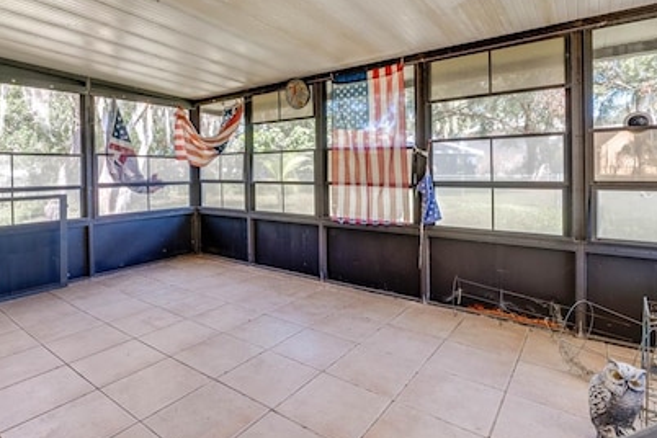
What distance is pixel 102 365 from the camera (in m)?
2.88

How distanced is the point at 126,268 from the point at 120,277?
35 cm

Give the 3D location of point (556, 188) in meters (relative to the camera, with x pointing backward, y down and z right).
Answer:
(-3.64, -0.33, 2.07)

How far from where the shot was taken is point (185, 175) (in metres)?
6.26

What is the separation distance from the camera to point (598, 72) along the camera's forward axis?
3.30 metres

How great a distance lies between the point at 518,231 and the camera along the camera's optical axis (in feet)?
12.7

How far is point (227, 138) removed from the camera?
570 centimetres

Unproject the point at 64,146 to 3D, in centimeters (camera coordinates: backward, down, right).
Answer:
(-454, -97, -345)

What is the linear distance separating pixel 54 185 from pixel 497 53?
5.36 m

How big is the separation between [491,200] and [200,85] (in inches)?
162

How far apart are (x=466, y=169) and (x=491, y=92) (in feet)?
2.64

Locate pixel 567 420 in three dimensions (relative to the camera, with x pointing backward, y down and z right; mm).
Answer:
(-2461, 1113, 1345)

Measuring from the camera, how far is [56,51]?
359 centimetres

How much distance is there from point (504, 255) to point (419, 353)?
146cm

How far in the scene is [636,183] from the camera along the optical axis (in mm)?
3295

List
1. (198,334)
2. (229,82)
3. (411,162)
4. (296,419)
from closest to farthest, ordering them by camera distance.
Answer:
(296,419) < (198,334) < (411,162) < (229,82)

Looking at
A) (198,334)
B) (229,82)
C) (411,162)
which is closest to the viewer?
(198,334)

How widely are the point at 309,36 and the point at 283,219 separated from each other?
2.72m

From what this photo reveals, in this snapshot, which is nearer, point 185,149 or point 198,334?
point 198,334

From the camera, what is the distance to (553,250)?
12.3 ft

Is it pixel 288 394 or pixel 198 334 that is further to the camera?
pixel 198 334

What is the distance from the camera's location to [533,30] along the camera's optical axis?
3.45 meters

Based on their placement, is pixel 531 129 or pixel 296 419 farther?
pixel 531 129
